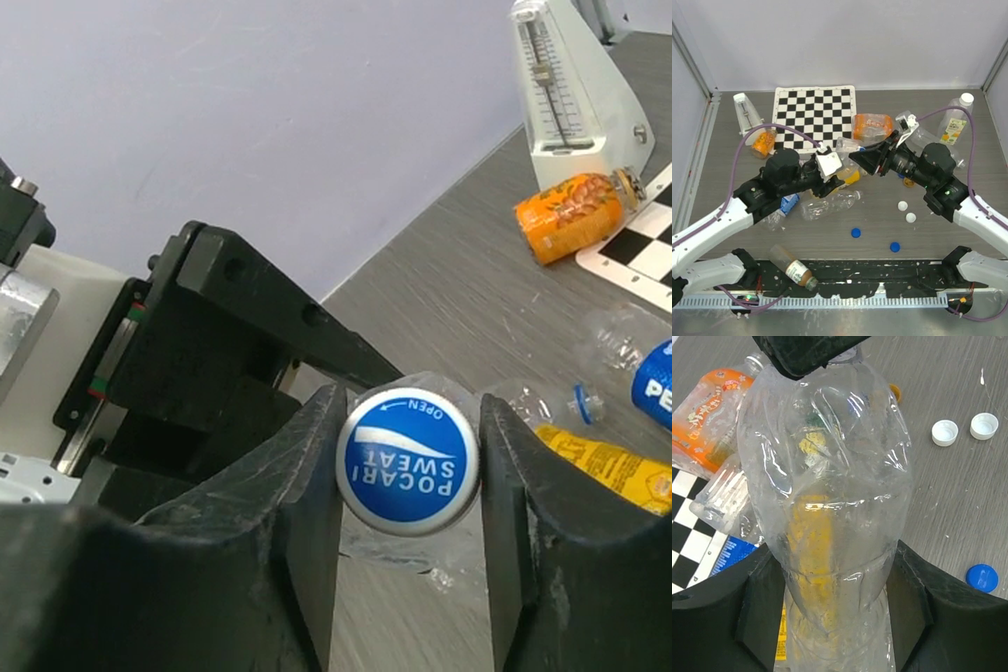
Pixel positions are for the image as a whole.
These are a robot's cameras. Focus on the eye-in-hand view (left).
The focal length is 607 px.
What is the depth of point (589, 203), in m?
0.537
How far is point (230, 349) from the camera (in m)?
0.209
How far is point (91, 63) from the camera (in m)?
0.586
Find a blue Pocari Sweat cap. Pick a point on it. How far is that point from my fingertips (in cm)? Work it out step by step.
Where the fingertips would meet: pixel (413, 406), depth ≈ 14.9 cm
Blue Pocari Sweat cap: pixel (406, 459), depth ≈ 11.7 cm
Forward = object depth - fingertip depth = 11.7 - 14.9 = -3.2 cm
Right of the fingertips ≈ -0.1 cm
Down from the fingertips ≈ 0.7 cm
Total distance = sqrt(forward^2 + right^2 + down^2) = sqrt((-3.2)^2 + (-0.1)^2 + 0.7^2) = 3.3 cm
